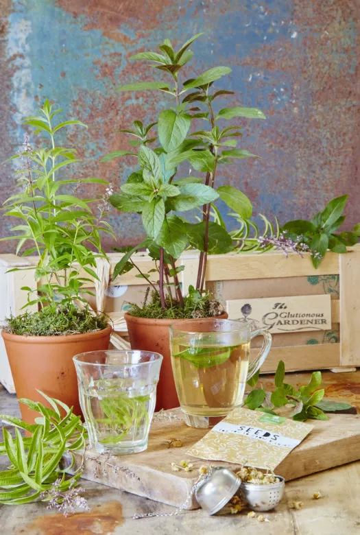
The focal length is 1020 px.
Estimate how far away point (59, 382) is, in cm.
104.6
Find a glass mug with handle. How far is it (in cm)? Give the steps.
Pixel: (213, 367)
Endpoints: (193, 426), (228, 320)
Size in the image = √((228 − 193)² + (426 − 320)²) = 112 px
Real size ≈ 11.0 cm
Distance = focal length × real size ÷ size in the image = 1020 × 11.0 ÷ 112 = 100.2 cm
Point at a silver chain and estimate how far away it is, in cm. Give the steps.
Pixel: (185, 503)
Endpoints: (134, 519), (213, 470)
Size in the image = √((213 − 134)² + (519 − 470)²) = 93 px
Real size ≈ 8.2 cm
Distance = focal length × real size ÷ size in the image = 1020 × 8.2 ÷ 93 = 89.9 cm
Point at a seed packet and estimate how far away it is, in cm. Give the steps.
Pixel: (252, 440)
Endpoints: (187, 452), (310, 430)
Size in the image = √((310 − 187)² + (452 − 430)²) = 125 px
Real size ≈ 11.8 cm
Distance = focal length × real size ÷ size in the image = 1020 × 11.8 ÷ 125 = 96.3 cm
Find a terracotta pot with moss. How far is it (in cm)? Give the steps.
Pixel: (160, 340)
Endpoints: (156, 409), (193, 291)
Size in the image = √((193 − 156)² + (409 − 291)²) = 124 px
Real size ≈ 13.5 cm
Distance = focal length × real size ÷ size in the image = 1020 × 13.5 ÷ 124 = 111.0 cm
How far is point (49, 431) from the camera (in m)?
0.98
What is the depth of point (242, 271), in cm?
147.0
